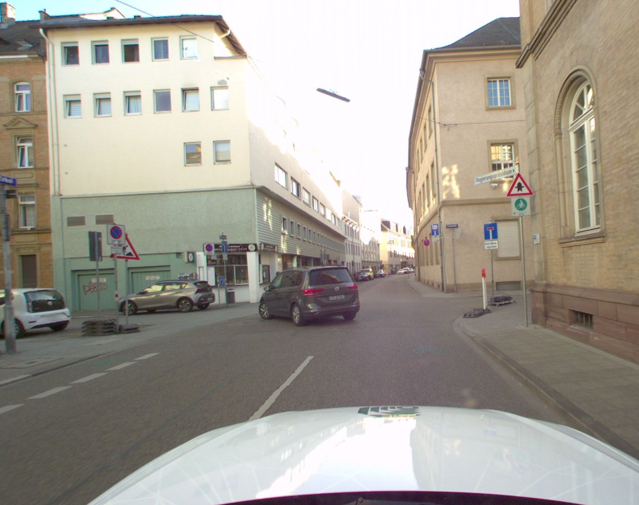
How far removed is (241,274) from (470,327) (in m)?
16.5

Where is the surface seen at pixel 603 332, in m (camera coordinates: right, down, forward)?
(4.34, 1.20, 4.97)

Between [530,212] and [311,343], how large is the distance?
209 inches

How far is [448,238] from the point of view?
19.5 metres

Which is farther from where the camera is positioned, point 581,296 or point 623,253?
point 581,296

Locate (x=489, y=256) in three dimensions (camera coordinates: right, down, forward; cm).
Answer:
(934, 19, 1902)

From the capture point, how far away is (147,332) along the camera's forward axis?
12.0 metres

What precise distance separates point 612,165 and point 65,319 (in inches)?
619

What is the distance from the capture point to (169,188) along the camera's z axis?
22488 millimetres

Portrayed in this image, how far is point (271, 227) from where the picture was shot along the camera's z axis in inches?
930

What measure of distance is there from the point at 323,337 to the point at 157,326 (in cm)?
757

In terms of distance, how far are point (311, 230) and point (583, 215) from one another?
1121 inches

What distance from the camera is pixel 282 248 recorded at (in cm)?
2548

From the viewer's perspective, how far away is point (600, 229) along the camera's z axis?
5115mm

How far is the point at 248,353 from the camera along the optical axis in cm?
709

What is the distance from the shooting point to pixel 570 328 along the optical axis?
5.95 meters

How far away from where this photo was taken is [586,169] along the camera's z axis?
19.4 ft

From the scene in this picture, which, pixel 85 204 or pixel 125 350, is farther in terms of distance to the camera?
pixel 85 204

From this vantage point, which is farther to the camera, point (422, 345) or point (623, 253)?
point (422, 345)

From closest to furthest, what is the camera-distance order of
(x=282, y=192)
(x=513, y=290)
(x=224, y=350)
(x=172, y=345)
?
(x=224, y=350), (x=172, y=345), (x=513, y=290), (x=282, y=192)

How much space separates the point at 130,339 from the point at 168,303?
744 centimetres

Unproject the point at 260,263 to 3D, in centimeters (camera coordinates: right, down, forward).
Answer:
(-331, 72, 2337)

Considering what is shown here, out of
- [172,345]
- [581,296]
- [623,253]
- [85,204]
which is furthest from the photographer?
[85,204]
